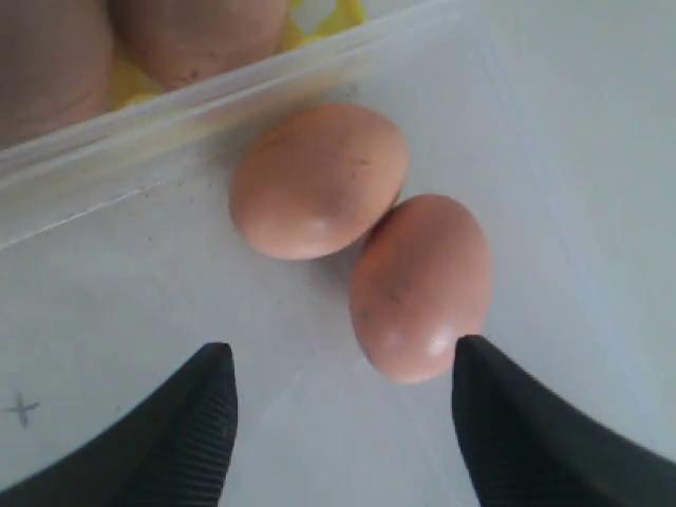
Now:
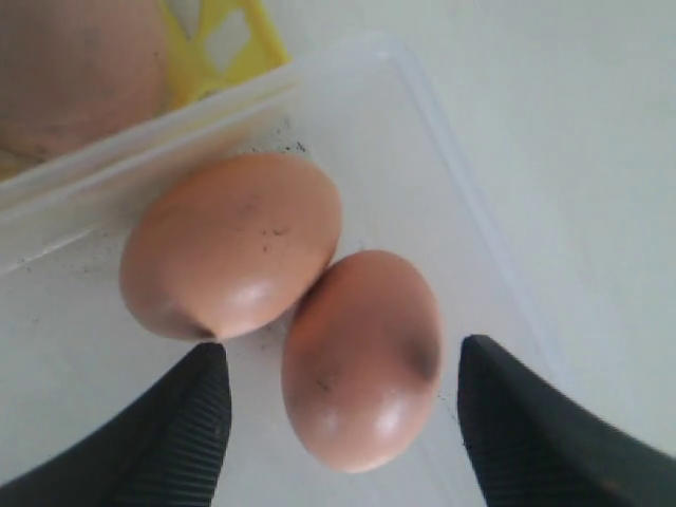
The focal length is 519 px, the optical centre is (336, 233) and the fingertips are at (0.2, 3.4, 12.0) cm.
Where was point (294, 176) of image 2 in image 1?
[373, 122]
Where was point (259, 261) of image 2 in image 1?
[348, 184]
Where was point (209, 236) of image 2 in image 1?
[309, 161]
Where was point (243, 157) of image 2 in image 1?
[326, 106]
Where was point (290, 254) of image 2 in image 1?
[372, 182]
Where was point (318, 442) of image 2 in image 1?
[381, 351]
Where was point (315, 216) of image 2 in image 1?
[390, 154]
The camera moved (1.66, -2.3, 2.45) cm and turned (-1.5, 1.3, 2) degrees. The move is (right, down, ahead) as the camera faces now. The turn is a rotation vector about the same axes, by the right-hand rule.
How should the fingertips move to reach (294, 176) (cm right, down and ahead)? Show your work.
Match in image 1: (373, 122)
Lens distortion: small
With the camera's turn undone = (373, 122) rotated by (1.5, -1.3, -2) degrees = (357, 107)
Disparity in y = 107 − 176 = -69 px
Pixels from centre = 107 − 233 = -126 px
Depth = (focal length × move down − pixels from centre × move ahead) ÷ disparity = (519 × (-2.3) − (-126) × 2.45) ÷ (-69) = (-1193.7 − (-308.7)) ÷ (-69) = -885 ÷ (-69) = 12.8 cm
Right of the camera = (x − centre x) × depth ÷ focal length = (294 − 336) × 12.8 ÷ 519 = -1.0 cm
Down from the camera = (y − centre y) × depth ÷ focal length = (176 − 233) × 12.8 ÷ 519 = -1.4 cm
From the fingertips = (right, down, depth) − fingertips = (-1.0, -1.4, 12.8) − (0.2, 3.4, 12.0) = (-1.2, -4.8, 0.8) cm
Between the fingers? no
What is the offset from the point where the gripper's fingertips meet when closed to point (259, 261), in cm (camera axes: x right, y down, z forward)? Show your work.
Match in image 1: (348, 184)
Lens distortion: small
With the camera's turn undone = (348, 184) rotated by (1.5, -1.3, -2) degrees = (334, 170)
Disparity in y = 170 − 261 = -91 px
Pixels from centre = 170 − 233 = -63 px
Depth = (focal length × move down − pixels from centre × move ahead) ÷ disparity = (519 × (-2.3) − (-63) × 2.45) ÷ (-91) = (-1193.7 − (-154.35)) ÷ (-91) = -1039.35 ÷ (-91) = 11.4 cm
Right of the camera = (x − centre x) × depth ÷ focal length = (259 − 336) × 11.4 ÷ 519 = -1.7 cm
Down from the camera = (y − centre y) × depth ÷ focal length = (261 − 233) × 11.4 ÷ 519 = 0.6 cm
From the fingertips = (right, down, depth) − fingertips = (-1.7, 0.6, 11.4) − (0.2, 3.4, 12.0) = (-1.9, -2.8, -0.6) cm
Between the fingers? no
